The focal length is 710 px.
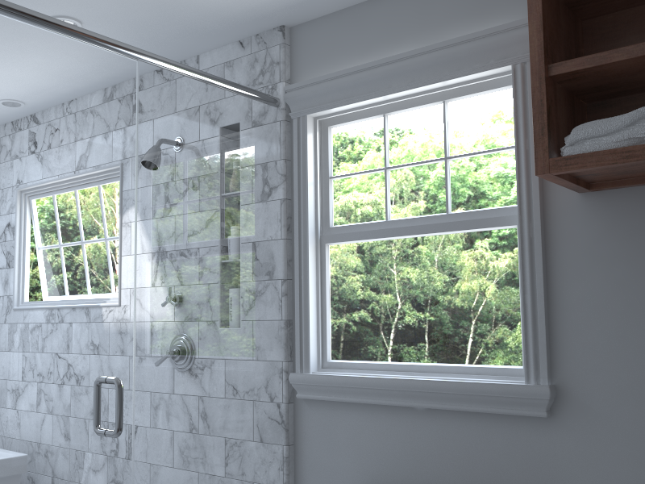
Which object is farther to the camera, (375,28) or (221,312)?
(221,312)

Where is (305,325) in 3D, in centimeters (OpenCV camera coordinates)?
(-7, 32, 278)

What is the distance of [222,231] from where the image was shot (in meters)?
6.08

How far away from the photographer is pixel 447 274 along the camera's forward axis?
1481cm

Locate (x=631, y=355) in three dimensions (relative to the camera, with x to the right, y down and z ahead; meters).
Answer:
(0.88, 0.32, 2.09)

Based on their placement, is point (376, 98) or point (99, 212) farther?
point (99, 212)

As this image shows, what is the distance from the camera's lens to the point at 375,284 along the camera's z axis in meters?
15.2

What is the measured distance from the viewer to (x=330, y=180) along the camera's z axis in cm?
289

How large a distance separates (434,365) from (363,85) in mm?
1058

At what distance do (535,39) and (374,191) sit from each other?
45.6ft

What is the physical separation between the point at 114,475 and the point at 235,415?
940 mm

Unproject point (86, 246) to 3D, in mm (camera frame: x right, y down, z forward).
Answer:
(-2006, 37, 5993)

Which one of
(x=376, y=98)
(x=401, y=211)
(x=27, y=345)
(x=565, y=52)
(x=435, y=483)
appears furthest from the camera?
(x=401, y=211)

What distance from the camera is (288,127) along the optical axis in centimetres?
292

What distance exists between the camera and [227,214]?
6.23 m

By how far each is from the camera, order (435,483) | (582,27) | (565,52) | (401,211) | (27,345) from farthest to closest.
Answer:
(401,211), (27,345), (435,483), (582,27), (565,52)

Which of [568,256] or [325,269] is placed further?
[325,269]

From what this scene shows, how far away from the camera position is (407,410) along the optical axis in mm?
2507

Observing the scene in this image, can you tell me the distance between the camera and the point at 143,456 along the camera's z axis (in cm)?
489

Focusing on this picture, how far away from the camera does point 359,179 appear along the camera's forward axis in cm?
1600

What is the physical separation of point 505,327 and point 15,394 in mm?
10655

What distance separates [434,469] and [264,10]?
71.9 inches

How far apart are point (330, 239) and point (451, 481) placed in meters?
0.99
